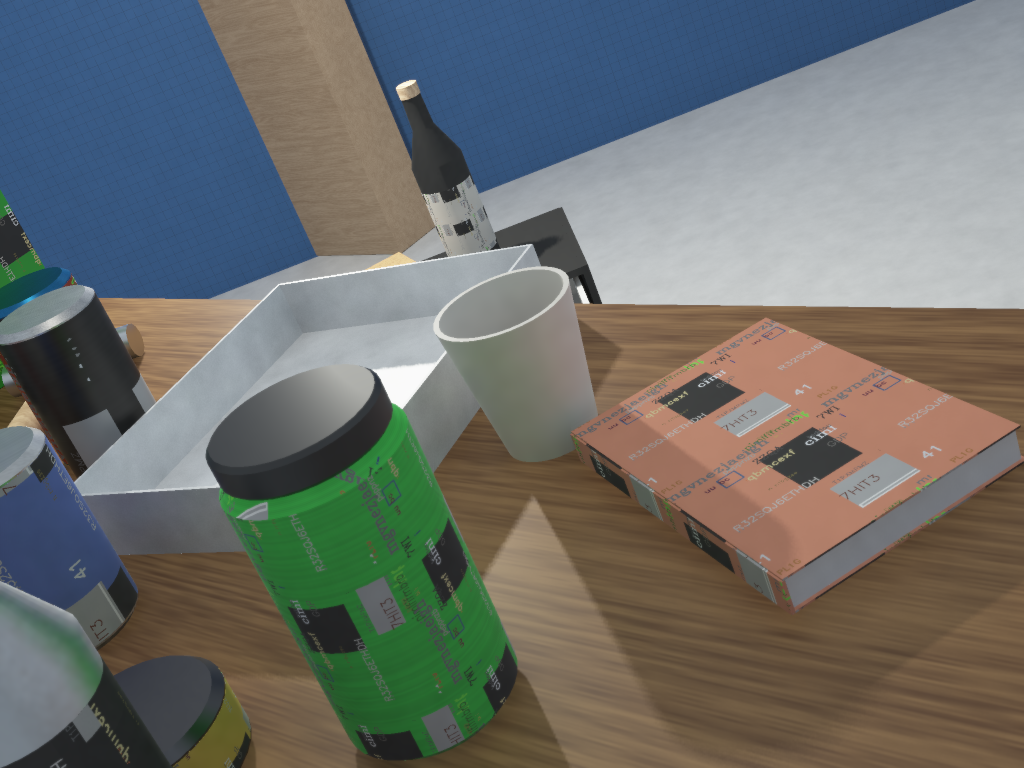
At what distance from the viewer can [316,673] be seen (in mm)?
531

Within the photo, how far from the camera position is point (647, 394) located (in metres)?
0.689

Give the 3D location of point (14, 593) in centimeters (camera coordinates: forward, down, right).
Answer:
(46.2, 7.1, -16.9)

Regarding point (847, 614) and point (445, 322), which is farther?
point (445, 322)

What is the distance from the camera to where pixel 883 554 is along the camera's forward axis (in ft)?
1.793

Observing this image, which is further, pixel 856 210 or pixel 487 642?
pixel 856 210

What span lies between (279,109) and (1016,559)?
315.3 cm

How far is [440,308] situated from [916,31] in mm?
3032

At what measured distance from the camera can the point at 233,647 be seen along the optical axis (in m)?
0.658

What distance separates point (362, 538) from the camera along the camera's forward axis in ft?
1.598

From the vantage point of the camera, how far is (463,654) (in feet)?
1.716

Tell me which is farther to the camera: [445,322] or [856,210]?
[856,210]

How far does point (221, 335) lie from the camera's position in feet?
3.403

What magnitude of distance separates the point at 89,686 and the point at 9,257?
0.738m

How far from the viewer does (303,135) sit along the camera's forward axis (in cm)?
347.4

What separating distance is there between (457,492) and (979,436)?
0.269 m

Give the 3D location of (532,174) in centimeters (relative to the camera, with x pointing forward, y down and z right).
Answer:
(369.4, -57.0, 5.6)

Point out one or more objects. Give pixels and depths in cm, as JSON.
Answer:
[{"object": "jar", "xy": [364, 561], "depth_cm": 49.1}, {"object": "cup", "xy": [522, 359], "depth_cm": 66.8}]
